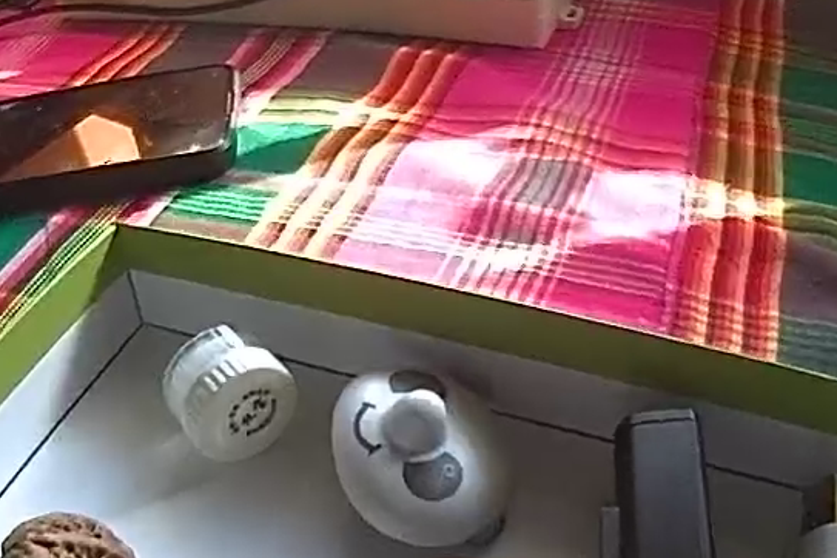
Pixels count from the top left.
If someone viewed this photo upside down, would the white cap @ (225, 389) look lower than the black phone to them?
No.

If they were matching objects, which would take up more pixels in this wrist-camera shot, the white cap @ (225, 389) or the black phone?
The white cap.

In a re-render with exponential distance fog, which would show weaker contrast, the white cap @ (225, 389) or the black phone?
The black phone.

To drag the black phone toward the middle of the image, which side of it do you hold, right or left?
Right.

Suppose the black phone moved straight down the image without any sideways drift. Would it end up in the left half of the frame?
Yes.

